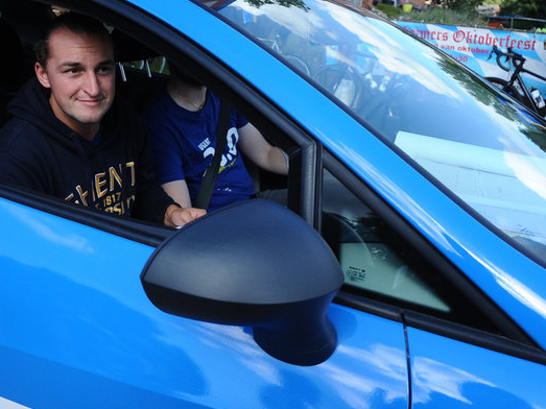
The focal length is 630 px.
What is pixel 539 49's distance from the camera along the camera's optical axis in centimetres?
826

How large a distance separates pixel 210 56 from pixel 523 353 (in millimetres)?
751

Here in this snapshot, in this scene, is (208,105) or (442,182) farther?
(208,105)

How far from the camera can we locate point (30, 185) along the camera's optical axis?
1586 mm

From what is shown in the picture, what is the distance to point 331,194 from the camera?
1.13 m

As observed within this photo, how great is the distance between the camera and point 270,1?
5.36 ft

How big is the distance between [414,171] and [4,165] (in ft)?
3.38

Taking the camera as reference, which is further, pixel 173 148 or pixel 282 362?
pixel 173 148

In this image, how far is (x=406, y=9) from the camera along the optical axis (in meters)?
25.0

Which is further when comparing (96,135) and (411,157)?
(96,135)

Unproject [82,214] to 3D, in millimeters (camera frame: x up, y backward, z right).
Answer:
(-20, -1275, -388)

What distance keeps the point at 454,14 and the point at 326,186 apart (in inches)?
697

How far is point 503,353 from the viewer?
1033 mm

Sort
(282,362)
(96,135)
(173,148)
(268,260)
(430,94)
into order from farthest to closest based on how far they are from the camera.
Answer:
(173,148)
(96,135)
(430,94)
(282,362)
(268,260)

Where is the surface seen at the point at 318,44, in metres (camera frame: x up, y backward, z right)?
(0.41, -1.60, 0.12)

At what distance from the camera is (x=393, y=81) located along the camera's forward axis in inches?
60.6

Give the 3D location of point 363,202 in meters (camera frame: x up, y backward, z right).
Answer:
(0.00, -1.09, 0.16)

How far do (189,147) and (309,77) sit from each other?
1.15m

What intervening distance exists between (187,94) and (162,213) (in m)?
0.53

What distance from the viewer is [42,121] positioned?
1705 mm

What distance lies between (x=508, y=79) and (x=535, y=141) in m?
6.91

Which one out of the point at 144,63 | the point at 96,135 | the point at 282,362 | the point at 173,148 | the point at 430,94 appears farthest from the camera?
the point at 144,63

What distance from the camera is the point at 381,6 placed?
81.7ft
